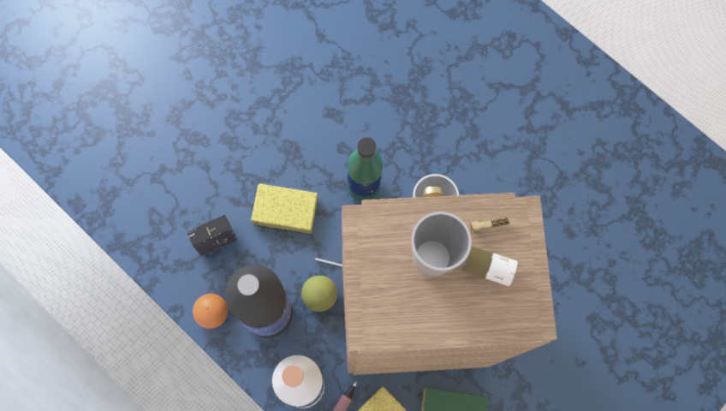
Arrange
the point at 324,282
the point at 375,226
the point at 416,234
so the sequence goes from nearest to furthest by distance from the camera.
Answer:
the point at 416,234, the point at 375,226, the point at 324,282

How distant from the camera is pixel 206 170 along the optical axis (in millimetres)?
1526

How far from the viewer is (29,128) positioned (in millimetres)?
1541

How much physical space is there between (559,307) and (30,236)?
1.49 metres

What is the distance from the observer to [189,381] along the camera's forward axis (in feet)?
7.03

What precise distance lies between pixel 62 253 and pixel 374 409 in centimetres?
120.8

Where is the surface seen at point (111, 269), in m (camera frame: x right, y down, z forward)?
(-0.687, 0.174, 2.217)

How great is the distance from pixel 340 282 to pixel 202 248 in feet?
0.83

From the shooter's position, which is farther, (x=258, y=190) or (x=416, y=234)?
(x=258, y=190)

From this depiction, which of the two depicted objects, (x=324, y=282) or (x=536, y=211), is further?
(x=324, y=282)

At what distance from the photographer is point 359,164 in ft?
4.44

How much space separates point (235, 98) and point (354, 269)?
2.158ft

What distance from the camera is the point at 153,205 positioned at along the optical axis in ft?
4.94

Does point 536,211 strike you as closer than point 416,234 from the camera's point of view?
No

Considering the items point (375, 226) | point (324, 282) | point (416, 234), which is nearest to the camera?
point (416, 234)

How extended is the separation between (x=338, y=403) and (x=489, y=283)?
49.7 cm

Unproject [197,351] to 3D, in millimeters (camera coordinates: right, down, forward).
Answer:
(-442, 390, 2164)

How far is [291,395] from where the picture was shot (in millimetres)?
1210

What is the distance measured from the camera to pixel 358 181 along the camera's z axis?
4.592 ft

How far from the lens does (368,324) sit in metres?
1.01

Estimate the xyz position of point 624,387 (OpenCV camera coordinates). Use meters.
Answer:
(0.464, 0.323, 1.439)

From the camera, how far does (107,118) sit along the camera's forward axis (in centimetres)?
154.9

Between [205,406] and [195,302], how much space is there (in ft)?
2.62
